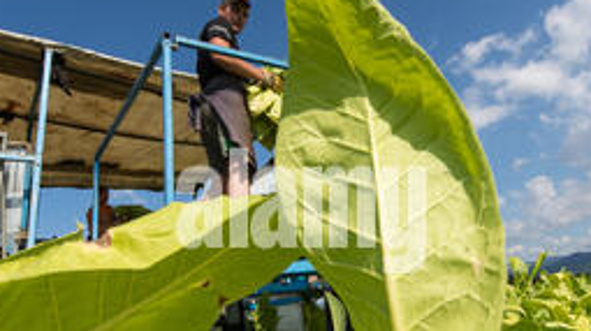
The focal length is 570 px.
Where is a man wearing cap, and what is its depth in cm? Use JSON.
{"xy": [228, 98], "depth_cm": 353.4}
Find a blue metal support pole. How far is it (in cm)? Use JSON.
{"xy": [40, 146], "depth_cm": 397.4}
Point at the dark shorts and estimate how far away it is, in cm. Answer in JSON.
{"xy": [216, 137], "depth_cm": 363.9}
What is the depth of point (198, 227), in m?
0.87
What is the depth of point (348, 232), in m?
0.87
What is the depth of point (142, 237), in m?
0.86
